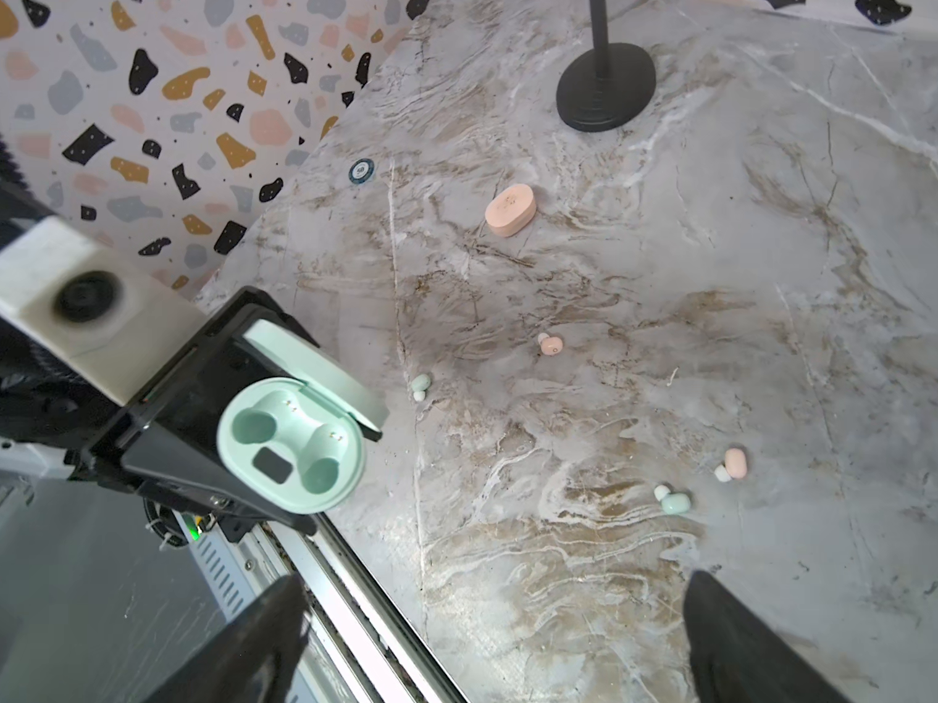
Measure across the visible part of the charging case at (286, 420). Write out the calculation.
Real size ≈ 5.9 cm
Edges: (241, 391), (362, 470)
Size in pixels = √((362 - 241)² + (470 - 391)²) = 145 px
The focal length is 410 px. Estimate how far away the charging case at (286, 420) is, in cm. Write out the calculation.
Distance = focal length · real size / size in pixels = 410 · 5.9 / 145 = 16.7 cm
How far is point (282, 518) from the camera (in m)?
0.161
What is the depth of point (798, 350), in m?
0.346
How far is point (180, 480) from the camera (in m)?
0.166
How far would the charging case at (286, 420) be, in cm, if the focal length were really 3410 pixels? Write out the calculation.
Distance = focal length · real size / size in pixels = 3410 · 5.9 / 145 = 138.8 cm
